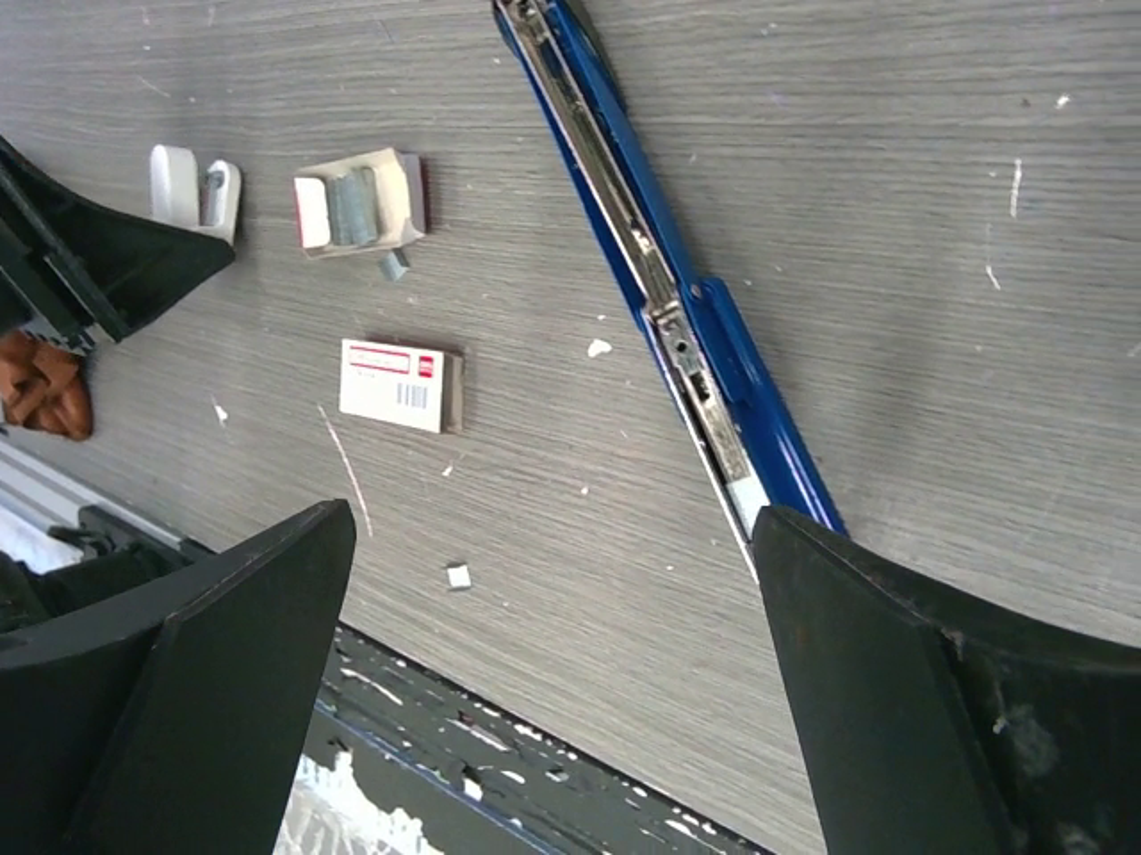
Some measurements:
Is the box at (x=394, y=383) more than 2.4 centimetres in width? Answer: yes
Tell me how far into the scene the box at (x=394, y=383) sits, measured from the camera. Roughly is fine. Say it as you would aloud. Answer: thirty-four centimetres
